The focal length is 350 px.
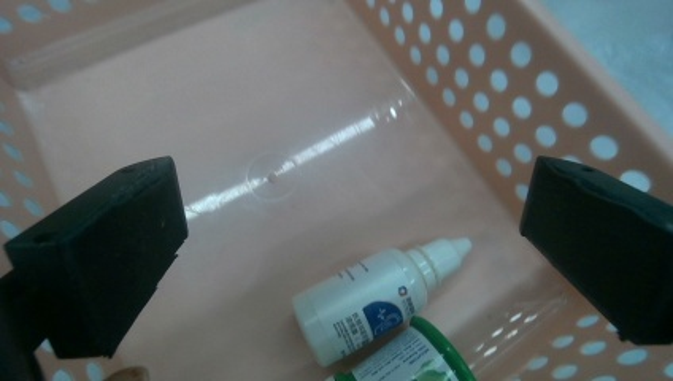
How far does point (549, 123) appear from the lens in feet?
0.44

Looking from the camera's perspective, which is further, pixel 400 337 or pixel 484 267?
pixel 484 267

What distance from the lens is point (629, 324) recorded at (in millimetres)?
63

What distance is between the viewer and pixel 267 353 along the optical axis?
154mm

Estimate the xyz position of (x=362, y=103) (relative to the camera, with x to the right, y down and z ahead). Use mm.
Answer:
(15, -50, 197)

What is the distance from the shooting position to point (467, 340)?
0.16 m

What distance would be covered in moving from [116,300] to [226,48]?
0.591 feet

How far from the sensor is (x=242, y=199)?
0.17 meters

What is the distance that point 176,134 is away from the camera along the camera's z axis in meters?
0.18

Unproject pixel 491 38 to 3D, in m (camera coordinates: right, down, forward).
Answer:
(0.062, -0.062, 0.139)

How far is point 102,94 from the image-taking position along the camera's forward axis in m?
0.19

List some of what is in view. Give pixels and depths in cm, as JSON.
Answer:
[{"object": "white dropper bottle", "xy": [381, 299], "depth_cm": 13.5}, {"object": "green-labelled container", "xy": [405, 361], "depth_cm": 12.6}]

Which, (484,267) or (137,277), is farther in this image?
(484,267)

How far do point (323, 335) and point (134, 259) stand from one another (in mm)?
88

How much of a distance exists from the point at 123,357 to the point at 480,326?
16.2 centimetres

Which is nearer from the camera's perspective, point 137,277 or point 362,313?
point 137,277

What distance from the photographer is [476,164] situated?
0.596ft

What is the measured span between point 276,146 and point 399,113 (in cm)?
7.1
